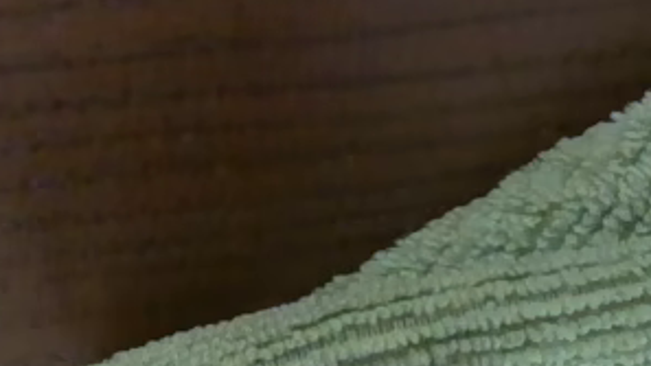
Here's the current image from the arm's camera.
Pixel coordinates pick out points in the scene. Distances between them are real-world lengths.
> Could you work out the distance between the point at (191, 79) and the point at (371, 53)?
1.9cm
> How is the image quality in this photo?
The photo is dim and somewhat blurry, especially in the dark background.
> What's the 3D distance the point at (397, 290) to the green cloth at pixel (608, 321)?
2.2cm
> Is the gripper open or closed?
No gripper can be seen in this photo, so there's no way to tell.
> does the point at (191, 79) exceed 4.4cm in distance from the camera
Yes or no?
yes
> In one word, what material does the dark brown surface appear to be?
Wood
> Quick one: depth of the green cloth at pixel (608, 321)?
6.9cm
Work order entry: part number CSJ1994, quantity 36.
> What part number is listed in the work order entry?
CSJ1994
